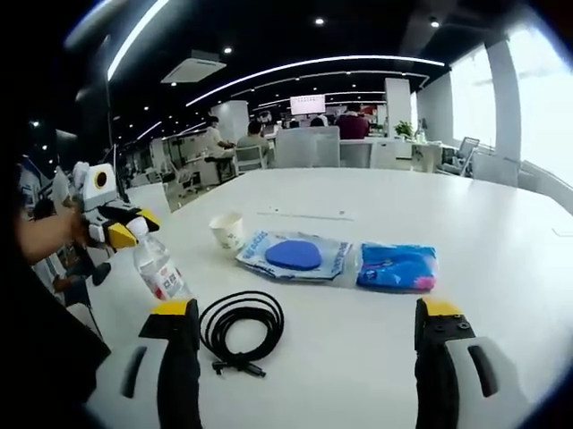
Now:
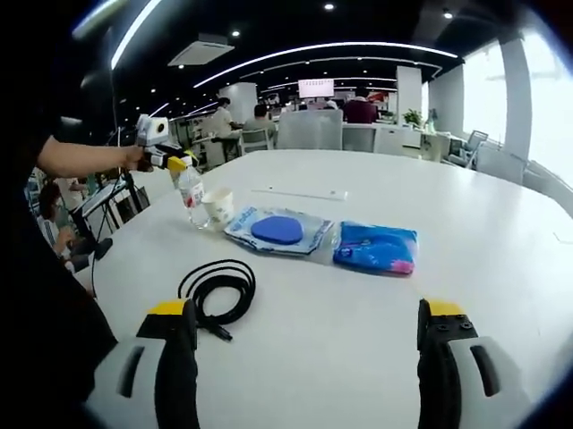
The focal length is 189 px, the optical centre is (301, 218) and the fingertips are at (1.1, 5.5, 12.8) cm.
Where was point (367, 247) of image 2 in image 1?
[390, 267]
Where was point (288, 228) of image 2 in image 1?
[306, 253]
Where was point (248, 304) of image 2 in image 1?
[278, 338]
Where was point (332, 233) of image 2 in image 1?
[353, 256]
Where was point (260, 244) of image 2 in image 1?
[279, 271]
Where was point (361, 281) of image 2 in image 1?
[386, 301]
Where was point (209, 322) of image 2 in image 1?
[237, 360]
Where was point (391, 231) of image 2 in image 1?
[411, 249]
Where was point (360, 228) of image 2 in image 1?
[381, 249]
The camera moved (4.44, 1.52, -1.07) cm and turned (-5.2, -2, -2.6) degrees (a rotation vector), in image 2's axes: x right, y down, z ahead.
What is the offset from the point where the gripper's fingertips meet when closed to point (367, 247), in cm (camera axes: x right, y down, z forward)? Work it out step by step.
Same point in image 1: (390, 267)
Lens distortion: too large to triangulate
Depth by eye ≈ 28.7 cm
Right of the camera ≈ 10.5 cm
Down from the camera ≈ 4.7 cm
From the fingertips = (right, down, depth) - fingertips = (10.5, 4.7, 28.7) - (1.1, 5.5, 12.8) = (9.4, -0.8, 15.9) cm
Between the fingers? no
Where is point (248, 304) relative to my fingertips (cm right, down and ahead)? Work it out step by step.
Same point in image 1: (278, 338)
Lens distortion: noticeable, but triangulation still works here
Without the rotation = (278, 338) rotated by (5.2, 2, 2.6) degrees = (281, 314)
Disparity in x = 281 - 248 = 33 px
Pixels from centre = 281 - 301 = -20 px
Depth = (focal length × move right - pixels from centre × move ahead) / disparity = (189 × 4.44 - (-20) × (-1.07)) / 33 = (839.16 - 21.4) / 33 = 817.76 / 33 = 24.8 cm
Right of the camera ≈ -7.8 cm
Down from the camera ≈ 12.7 cm
From the fingertips = (right, down, depth) - fingertips = (-7.8, 12.7, 24.8) - (1.1, 5.5, 12.8) = (-8.9, 7.2, 12.0) cm
Between the fingers? no
